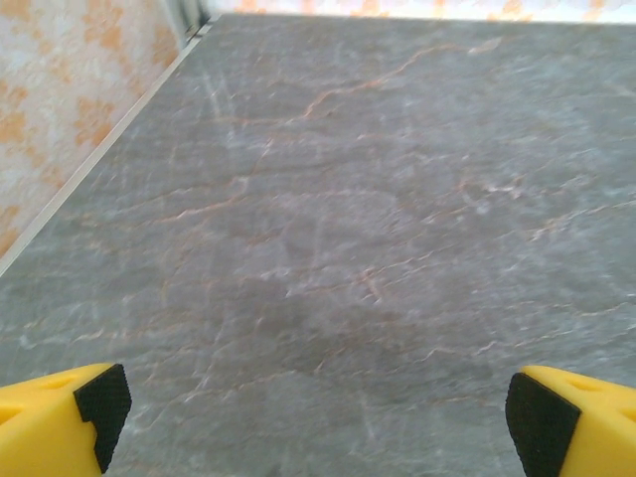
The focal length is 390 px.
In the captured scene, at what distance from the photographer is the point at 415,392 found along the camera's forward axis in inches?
6.98

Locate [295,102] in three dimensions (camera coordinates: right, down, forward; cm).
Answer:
(-1.4, -11.1, 31.8)

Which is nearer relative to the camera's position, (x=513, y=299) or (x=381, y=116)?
(x=513, y=299)

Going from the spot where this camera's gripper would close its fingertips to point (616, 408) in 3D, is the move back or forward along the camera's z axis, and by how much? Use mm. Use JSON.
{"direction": "back", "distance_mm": 24}

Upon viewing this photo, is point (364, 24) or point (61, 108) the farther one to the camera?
point (364, 24)

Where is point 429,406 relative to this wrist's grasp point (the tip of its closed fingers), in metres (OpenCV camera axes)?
(0.051, 0.040, 0.080)

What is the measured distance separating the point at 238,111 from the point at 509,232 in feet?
0.729

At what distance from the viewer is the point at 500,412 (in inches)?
6.63

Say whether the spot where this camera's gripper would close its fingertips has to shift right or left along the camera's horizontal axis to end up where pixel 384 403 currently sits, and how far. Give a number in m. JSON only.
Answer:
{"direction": "right", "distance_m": 0.031}

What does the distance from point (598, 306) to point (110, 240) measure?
280mm

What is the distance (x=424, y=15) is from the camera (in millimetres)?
386

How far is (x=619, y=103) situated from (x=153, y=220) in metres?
0.335

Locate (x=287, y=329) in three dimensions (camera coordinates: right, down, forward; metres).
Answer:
(-0.013, 0.046, 0.202)

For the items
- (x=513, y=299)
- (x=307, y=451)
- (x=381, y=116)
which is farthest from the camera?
(x=381, y=116)

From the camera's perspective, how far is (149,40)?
43.2 centimetres

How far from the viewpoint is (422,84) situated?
0.314 m

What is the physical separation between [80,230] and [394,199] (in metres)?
0.208

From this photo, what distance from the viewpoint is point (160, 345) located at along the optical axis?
20.4cm

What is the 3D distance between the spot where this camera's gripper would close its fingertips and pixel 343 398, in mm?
95

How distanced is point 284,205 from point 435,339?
12.3 centimetres

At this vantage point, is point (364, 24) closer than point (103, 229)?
No

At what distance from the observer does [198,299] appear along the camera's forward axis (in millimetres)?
219

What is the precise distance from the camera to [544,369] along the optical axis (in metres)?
0.086

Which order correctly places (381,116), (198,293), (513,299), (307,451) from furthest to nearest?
(381,116) > (198,293) > (513,299) > (307,451)

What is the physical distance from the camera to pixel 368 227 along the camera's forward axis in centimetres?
23.5

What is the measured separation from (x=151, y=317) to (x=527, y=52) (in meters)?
0.354

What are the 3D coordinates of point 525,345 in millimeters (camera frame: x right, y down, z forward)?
(101, 50, 184)
